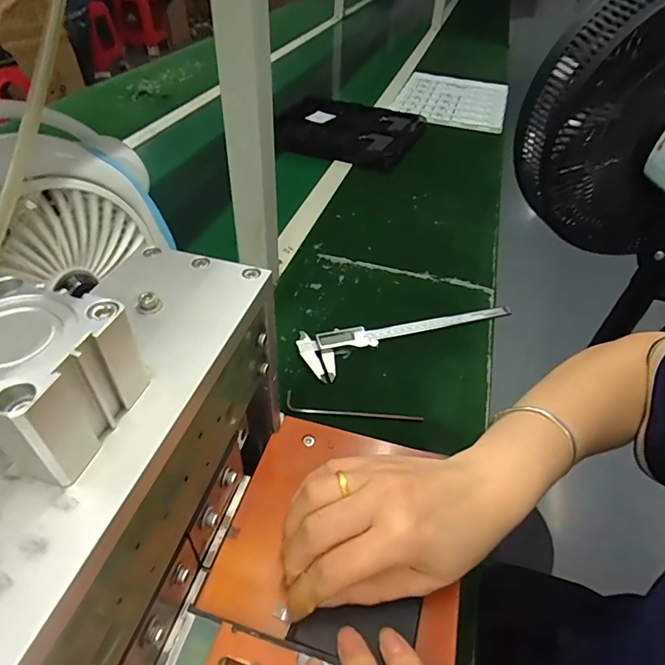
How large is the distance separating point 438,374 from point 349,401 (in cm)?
11.9

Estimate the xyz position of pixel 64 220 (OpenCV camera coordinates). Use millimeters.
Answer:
(-214, -89, 363)

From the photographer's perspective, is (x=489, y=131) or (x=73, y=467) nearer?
(x=73, y=467)

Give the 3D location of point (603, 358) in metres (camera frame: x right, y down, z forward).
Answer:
(0.217, 0.021, 0.365)

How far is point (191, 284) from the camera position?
0.785 ft

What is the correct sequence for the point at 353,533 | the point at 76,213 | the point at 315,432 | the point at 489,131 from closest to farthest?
1. the point at 353,533
2. the point at 315,432
3. the point at 76,213
4. the point at 489,131

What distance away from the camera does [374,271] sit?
0.65m

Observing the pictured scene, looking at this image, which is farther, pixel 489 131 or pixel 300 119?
pixel 489 131

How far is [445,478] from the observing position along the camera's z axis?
25.8 centimetres

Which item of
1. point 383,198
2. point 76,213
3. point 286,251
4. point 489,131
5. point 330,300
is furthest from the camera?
point 489,131

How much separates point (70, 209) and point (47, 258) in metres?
0.04

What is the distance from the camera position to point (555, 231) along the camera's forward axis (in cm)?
60.3

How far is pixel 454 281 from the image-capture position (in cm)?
65.3

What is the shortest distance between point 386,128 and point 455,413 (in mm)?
733

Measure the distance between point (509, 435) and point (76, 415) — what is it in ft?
0.85

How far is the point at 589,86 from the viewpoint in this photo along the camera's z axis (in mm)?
542

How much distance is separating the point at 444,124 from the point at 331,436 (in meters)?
1.03

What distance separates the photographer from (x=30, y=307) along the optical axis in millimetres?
158

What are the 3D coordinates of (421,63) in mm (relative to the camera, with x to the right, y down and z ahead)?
(429, -1298, 2191)

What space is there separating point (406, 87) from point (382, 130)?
0.47 m

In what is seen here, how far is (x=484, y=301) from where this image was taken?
0.64 m

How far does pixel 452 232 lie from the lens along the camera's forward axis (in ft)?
2.57

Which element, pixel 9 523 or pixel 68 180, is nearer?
pixel 9 523
